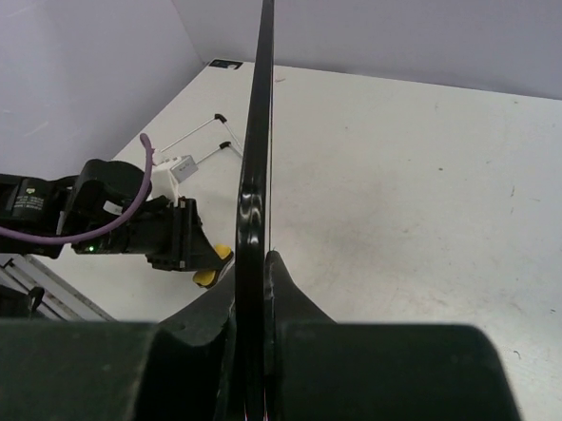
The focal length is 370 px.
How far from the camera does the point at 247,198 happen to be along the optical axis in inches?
3.15

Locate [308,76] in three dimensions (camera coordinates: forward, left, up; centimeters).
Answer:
(89.4, -6.6, 32.0)

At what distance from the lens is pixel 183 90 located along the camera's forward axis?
1.01m

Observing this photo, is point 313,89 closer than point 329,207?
No

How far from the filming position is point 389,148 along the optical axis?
0.69 m

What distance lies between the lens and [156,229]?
47.1cm

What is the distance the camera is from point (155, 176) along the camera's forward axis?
0.49 m

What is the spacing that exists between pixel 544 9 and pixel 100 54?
87.3cm

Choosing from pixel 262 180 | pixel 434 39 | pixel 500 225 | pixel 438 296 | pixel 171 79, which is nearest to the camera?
pixel 262 180

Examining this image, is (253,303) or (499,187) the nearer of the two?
(253,303)

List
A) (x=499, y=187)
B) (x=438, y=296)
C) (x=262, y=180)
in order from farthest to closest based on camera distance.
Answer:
(x=499, y=187) > (x=438, y=296) > (x=262, y=180)

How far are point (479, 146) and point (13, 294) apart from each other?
30.26 inches

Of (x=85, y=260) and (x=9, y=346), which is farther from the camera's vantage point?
(x=85, y=260)

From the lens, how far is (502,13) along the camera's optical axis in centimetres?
60.6

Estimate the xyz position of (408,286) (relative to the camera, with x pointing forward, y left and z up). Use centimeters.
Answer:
(51.9, -17.8, -10.6)

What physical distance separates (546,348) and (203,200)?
579 mm

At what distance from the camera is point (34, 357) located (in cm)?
3.2

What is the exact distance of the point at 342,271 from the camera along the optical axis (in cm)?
56.0

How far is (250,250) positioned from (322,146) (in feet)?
2.22

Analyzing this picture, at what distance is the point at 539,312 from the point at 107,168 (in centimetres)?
53.3

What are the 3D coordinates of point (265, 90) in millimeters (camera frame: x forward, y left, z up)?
(109, 4, 35)

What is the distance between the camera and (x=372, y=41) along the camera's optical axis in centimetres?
77.2

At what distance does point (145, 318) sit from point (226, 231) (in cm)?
19.9
